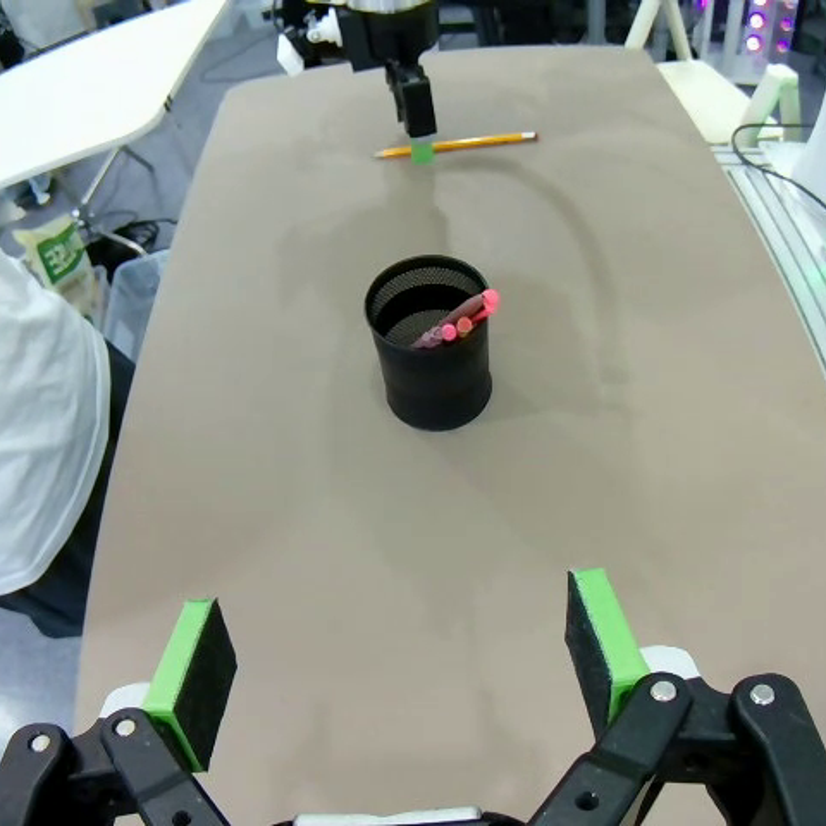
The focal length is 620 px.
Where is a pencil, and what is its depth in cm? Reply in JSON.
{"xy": [515, 136], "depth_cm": 62.5}
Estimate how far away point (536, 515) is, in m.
0.418
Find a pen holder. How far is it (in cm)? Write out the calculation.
Position in the image: (439, 388)
Edge pixels: (423, 257), (433, 429)
Size in the image = sqrt((433 - 423)**2 + (429 - 257)**2) = 172 px
Actual size ~ 12.4 cm
Distance from the camera = focal length * actual size / size in the image = 620 * 12.4 / 172 = 44.7 cm
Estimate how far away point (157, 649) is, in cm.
40.7
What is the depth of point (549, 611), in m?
0.382
